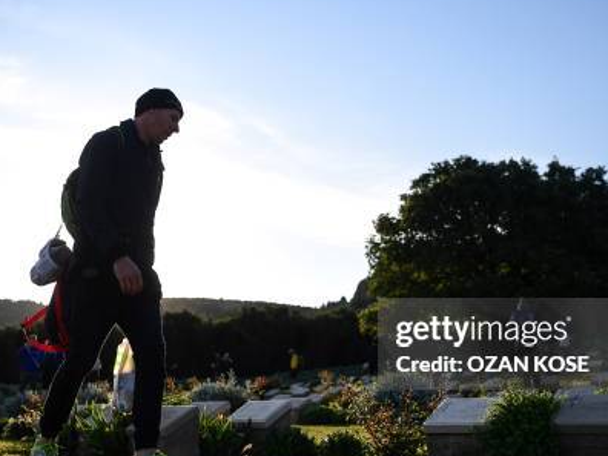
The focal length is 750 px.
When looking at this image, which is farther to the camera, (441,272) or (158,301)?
(441,272)

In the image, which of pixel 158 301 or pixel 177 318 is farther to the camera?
pixel 177 318

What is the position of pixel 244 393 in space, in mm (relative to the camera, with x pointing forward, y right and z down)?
(12839, -1023, 2870)

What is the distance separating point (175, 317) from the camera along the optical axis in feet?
106

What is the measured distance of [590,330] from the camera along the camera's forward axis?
2604cm

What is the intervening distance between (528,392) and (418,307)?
2033cm

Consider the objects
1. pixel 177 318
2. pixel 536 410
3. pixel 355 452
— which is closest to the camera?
pixel 536 410

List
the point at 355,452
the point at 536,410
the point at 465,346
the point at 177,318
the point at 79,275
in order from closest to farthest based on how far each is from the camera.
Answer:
1. the point at 79,275
2. the point at 536,410
3. the point at 355,452
4. the point at 465,346
5. the point at 177,318

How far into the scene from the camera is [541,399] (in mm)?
5693

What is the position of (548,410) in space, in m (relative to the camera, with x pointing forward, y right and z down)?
(5.54, 1.82, 1.36)

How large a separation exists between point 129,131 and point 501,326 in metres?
22.2

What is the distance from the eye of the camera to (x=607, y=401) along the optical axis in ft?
19.9

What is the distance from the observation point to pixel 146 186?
4168mm

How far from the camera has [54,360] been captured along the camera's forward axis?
11.5 meters

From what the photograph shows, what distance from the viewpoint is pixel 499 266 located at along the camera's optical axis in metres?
26.0

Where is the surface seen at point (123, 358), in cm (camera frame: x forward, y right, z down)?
(547, -133, 96)

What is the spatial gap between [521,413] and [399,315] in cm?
2110

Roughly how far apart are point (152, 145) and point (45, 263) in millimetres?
904

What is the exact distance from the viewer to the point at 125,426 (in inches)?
225

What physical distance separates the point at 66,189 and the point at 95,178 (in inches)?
15.1

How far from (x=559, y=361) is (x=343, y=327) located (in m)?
13.8

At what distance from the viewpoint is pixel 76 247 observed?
13.4ft

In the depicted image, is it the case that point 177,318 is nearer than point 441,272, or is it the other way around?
point 441,272
